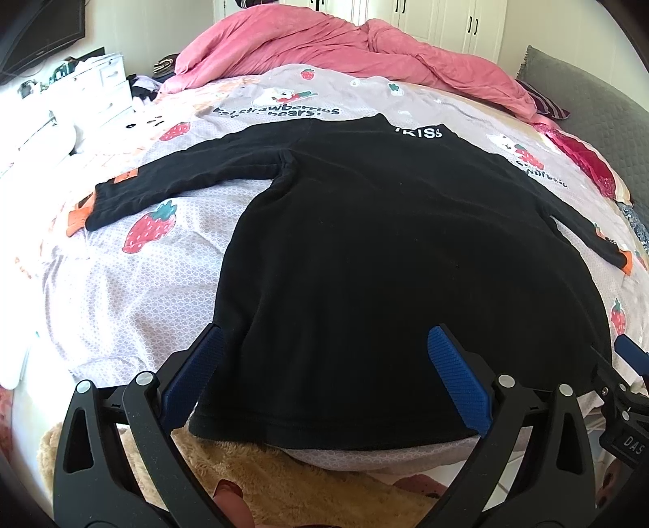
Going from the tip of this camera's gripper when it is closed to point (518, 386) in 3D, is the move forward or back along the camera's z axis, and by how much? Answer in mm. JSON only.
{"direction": "back", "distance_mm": 75}

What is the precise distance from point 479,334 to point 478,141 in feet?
1.53

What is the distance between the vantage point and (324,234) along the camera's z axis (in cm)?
19.4

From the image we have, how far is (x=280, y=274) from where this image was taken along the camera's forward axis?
17.0cm

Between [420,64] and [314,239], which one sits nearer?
[314,239]

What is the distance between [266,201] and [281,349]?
122 millimetres

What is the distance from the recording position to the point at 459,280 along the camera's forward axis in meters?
0.18

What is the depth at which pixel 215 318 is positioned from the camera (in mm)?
152

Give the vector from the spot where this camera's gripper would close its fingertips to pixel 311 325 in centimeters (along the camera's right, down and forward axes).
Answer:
(-0.8, 0.7, 2.4)

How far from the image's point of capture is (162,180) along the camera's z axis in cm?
25.4

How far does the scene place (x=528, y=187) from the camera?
1.022 ft

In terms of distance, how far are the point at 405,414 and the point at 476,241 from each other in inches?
6.75

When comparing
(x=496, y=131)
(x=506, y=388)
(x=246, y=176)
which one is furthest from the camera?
(x=496, y=131)

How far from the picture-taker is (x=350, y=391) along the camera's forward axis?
0.440 ft

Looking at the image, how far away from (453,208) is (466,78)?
43.23 inches

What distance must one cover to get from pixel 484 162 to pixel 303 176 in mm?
317

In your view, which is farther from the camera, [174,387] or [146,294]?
[146,294]

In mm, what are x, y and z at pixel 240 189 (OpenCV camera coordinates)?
(-89, -73, 249)

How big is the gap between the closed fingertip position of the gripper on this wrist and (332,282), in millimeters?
44

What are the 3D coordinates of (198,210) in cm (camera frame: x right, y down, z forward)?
(-11.8, -4.6, 21.2)

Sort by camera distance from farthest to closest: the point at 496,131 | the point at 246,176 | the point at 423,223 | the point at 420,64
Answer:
the point at 420,64 → the point at 496,131 → the point at 246,176 → the point at 423,223

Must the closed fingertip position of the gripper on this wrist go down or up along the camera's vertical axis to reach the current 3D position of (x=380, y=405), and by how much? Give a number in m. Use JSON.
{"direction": "down", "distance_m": 0.054}

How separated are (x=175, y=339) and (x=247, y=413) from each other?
0.239ft

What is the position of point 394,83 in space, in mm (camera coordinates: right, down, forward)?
(223, -555, 624)

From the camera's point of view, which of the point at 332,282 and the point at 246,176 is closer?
the point at 332,282

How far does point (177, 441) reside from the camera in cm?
9.8

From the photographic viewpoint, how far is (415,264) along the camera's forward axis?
186 mm
